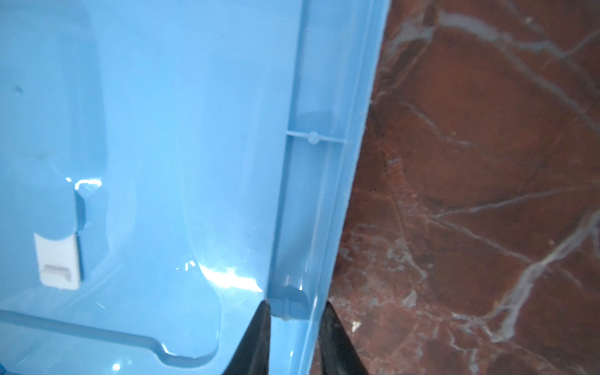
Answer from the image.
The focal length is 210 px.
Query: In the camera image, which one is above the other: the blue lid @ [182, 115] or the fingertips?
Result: The blue lid @ [182, 115].
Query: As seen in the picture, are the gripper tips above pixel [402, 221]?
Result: No.
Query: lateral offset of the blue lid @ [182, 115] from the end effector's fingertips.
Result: Left by 4.1 centimetres.
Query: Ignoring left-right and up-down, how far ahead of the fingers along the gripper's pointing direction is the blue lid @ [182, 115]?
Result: 2.5 centimetres.
